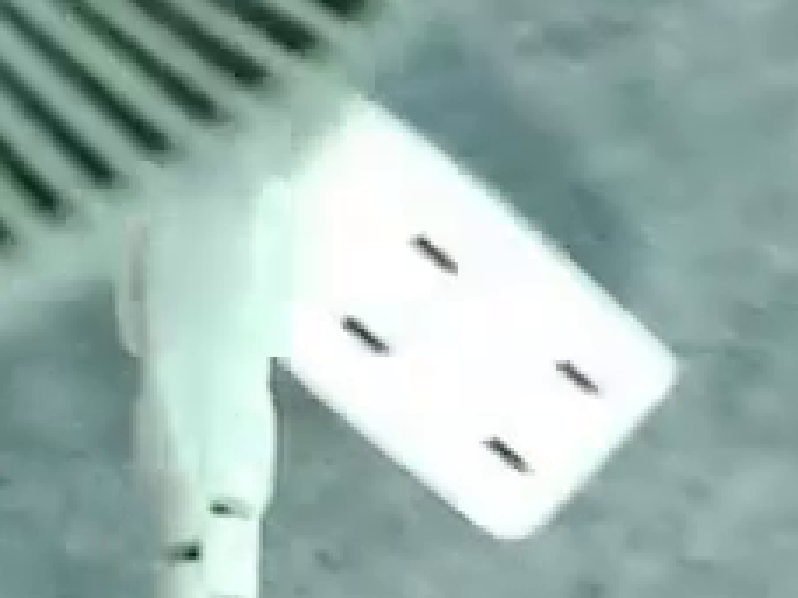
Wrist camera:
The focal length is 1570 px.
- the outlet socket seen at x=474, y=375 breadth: 2.9 cm
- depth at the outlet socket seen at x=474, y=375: 17.2 cm
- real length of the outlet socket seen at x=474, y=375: 4.5 cm
